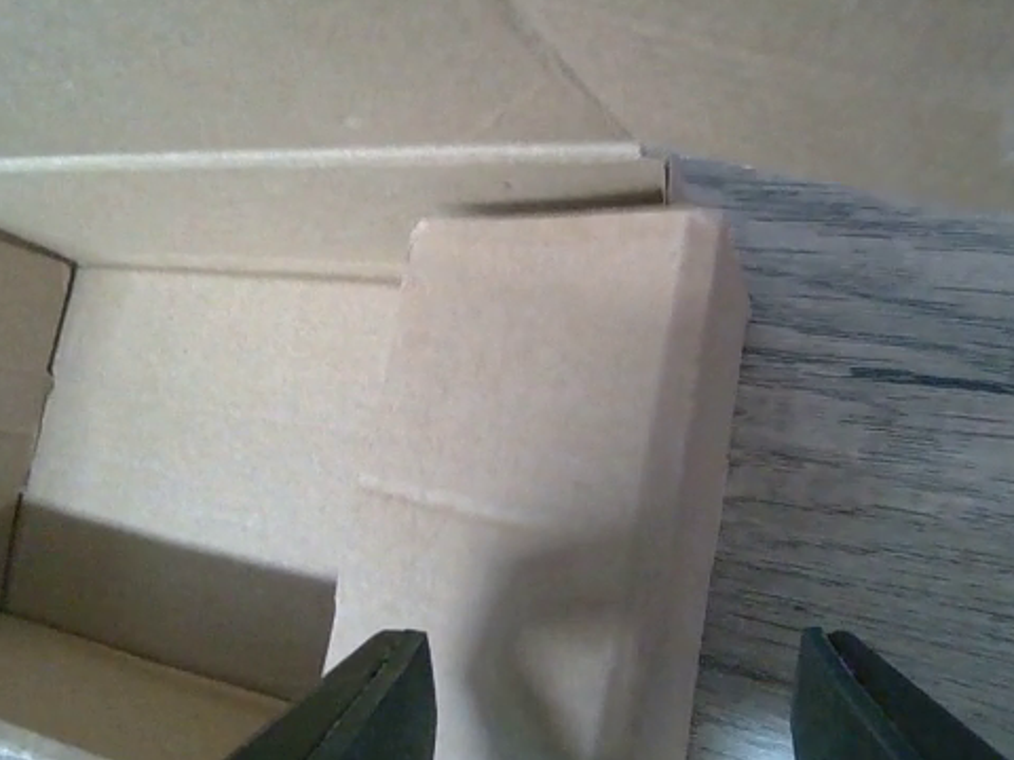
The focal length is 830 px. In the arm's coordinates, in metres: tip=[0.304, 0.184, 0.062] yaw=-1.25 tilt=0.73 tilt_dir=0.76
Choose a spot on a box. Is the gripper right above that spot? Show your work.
Box: pixel (334, 330)
Spot straight below the gripper: (636, 672)
Offset right in the image ~ -0.084 m
Offset up in the image ~ 0.063 m
Image right, in the arm's axes = (cos(yaw), sin(yaw)) = (cos(-1.25), sin(-1.25)) = (0.315, -0.949)
Image up, in the arm's axes = (-sin(yaw), cos(yaw)) = (0.949, 0.315)
Move = offset right * image right + offset up * image up = -0.084 * (0.315, -0.949) + 0.063 * (0.949, 0.315) = (0.033, 0.100) m
New position = tip + move = (0.304, 0.184) + (0.033, 0.100) = (0.337, 0.284) m
Length of the move = sqrt(0.033**2 + 0.100**2) = 0.105 m
Lined up (within 0.02 m)? 0.105 >= 0.02, so no
